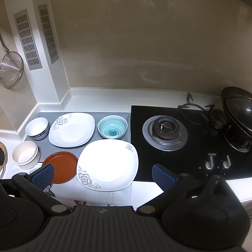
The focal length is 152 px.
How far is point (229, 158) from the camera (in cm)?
46.3
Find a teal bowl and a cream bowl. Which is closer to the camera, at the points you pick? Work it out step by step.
Teal bowl: pixel (112, 127), depth ≈ 66.3 cm
Cream bowl: pixel (25, 157), depth ≈ 58.6 cm
Compare the depths: 58.6 < 66.3
Answer: cream bowl
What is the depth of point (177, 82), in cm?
71.3
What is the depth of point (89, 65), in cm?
74.2
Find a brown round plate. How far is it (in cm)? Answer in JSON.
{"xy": [63, 166], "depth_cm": 55.0}
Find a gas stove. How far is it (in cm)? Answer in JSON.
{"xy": [179, 139], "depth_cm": 58.0}
